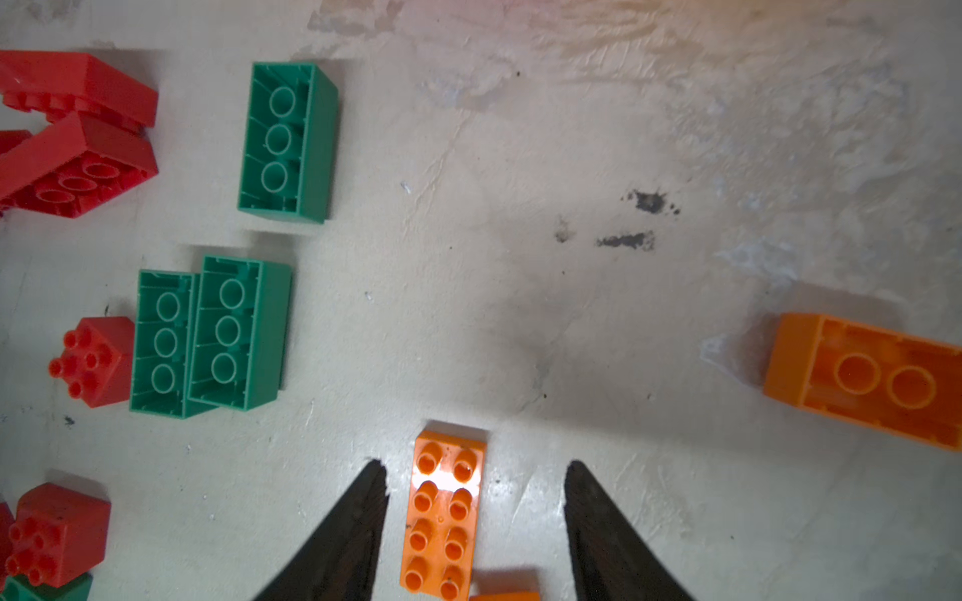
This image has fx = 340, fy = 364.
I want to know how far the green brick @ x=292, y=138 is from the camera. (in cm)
15.1 cm

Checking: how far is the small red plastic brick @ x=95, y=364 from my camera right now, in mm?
169 mm

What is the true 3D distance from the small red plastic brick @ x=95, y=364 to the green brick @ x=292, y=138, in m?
0.147 m

